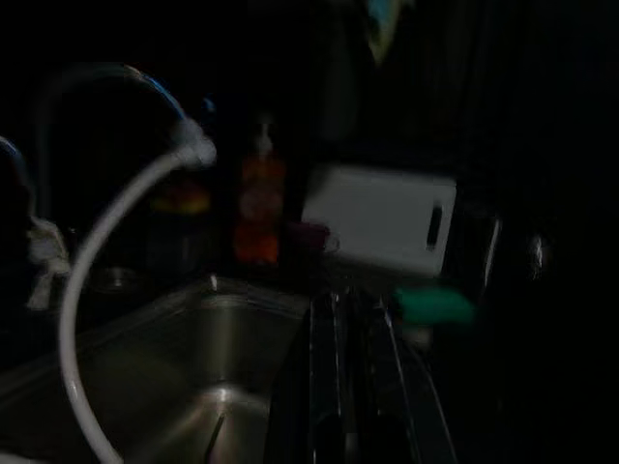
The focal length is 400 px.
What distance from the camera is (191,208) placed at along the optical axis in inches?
25.26

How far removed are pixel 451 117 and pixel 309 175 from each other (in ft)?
1.056

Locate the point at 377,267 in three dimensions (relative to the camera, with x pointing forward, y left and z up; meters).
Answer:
(0.813, -0.135, -0.079)

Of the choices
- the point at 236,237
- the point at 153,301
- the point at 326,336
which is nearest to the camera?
the point at 326,336

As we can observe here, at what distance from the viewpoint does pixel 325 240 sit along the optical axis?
0.807 metres

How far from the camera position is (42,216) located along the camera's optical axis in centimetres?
44.2

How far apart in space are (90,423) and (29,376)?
145mm

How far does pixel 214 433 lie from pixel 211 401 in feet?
0.170

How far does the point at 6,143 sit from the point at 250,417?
0.508m

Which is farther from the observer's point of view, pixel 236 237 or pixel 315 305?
pixel 236 237

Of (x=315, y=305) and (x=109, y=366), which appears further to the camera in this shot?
(x=109, y=366)

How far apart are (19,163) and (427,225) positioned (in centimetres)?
67.9

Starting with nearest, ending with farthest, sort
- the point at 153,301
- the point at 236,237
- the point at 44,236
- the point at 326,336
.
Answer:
the point at 326,336 → the point at 44,236 → the point at 153,301 → the point at 236,237

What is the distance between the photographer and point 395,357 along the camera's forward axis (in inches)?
2.99

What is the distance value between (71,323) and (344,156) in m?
0.654

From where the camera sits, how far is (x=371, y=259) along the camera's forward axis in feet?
2.773

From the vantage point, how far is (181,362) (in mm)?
594

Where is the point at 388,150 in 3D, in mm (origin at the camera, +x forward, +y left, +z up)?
(842, -162, 169)

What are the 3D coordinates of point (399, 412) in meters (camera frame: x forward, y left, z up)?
(0.064, -0.014, -0.030)

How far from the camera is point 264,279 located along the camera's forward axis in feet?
2.289

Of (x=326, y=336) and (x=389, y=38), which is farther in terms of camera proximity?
(x=389, y=38)

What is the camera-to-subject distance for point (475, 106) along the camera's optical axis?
776 millimetres

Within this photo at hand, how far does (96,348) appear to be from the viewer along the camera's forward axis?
46.0 centimetres
